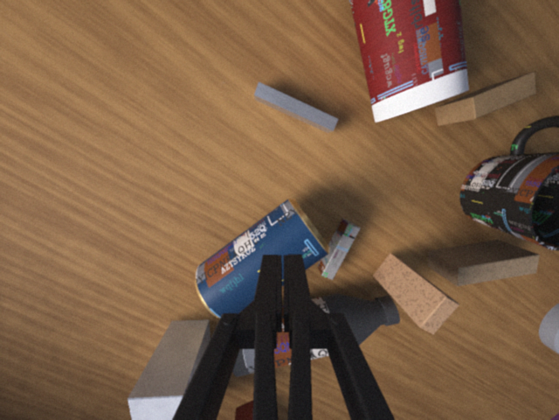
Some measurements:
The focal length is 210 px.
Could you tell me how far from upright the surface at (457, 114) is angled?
0°.

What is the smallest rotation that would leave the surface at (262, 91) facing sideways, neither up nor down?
90°.

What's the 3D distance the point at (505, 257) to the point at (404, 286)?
117 mm.

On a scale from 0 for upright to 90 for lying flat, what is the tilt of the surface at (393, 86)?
33°.

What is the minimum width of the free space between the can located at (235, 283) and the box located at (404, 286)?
87 mm.

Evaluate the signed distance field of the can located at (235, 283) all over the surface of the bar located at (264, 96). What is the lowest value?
74 mm.

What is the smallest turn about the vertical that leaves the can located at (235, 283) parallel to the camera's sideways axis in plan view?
37°.

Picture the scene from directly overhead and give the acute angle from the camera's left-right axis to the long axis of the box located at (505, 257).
8°.

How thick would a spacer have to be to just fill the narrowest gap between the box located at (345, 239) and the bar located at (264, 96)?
95 mm.

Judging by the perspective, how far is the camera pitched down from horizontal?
75°.

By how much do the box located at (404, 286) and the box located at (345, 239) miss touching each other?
57 mm.

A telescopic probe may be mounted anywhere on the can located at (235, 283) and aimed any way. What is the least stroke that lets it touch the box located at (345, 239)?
16 mm.

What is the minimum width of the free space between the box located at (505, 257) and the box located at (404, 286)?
36 mm.

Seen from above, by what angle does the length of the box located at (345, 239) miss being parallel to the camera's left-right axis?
66°.

